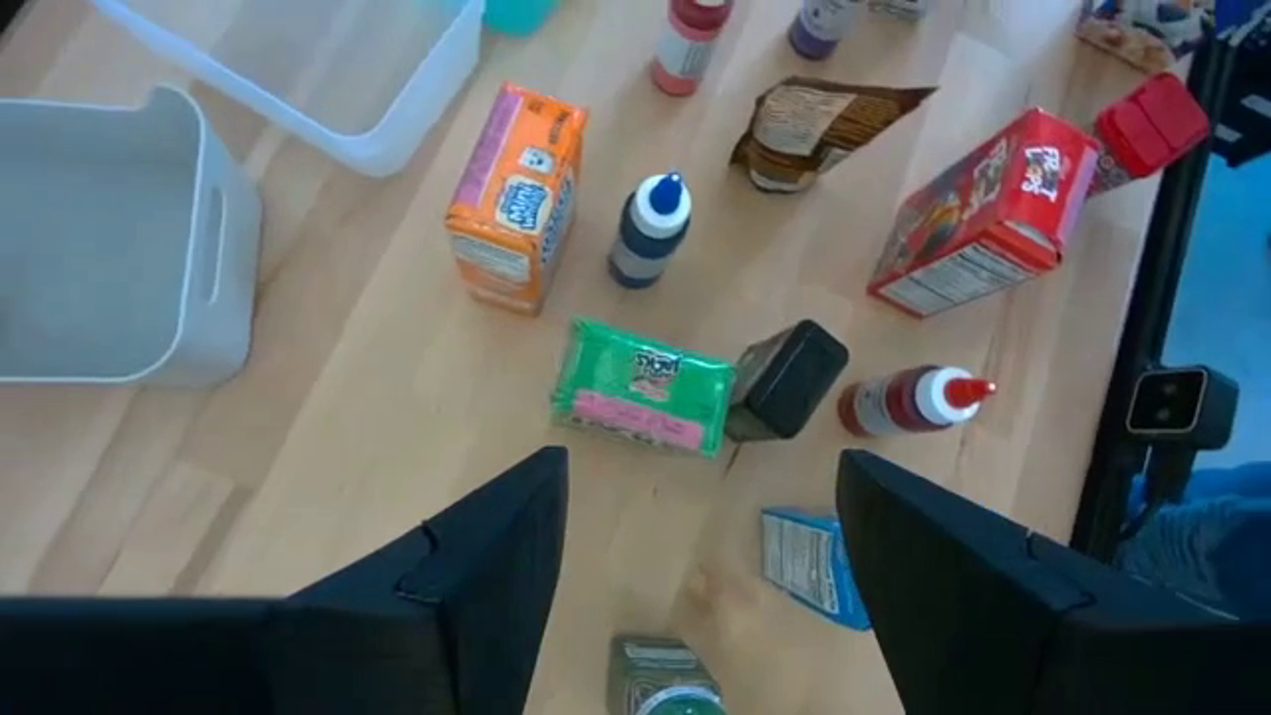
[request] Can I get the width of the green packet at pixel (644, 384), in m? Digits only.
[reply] 0.042
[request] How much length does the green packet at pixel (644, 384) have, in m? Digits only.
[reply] 0.073
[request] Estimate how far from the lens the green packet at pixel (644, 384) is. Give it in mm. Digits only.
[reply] 260
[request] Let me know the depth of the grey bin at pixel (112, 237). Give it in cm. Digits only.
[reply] 35.0
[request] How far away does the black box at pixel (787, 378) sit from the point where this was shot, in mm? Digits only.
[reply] 316
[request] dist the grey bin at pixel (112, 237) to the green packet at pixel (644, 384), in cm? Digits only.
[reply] 31.6
